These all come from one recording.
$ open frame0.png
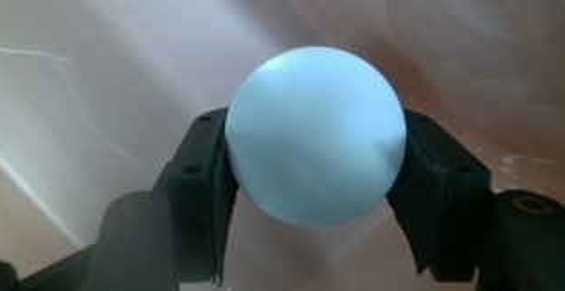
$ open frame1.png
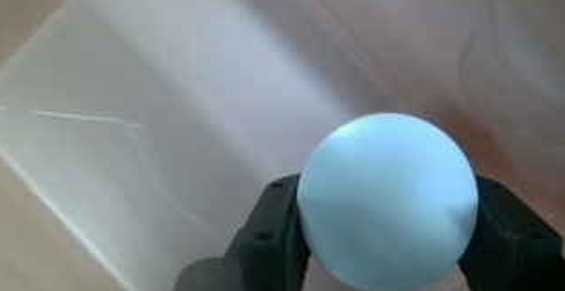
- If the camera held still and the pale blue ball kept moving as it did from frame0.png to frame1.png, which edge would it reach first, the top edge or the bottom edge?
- the bottom edge
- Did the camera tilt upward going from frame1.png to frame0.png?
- no
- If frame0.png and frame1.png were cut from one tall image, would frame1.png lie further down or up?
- up
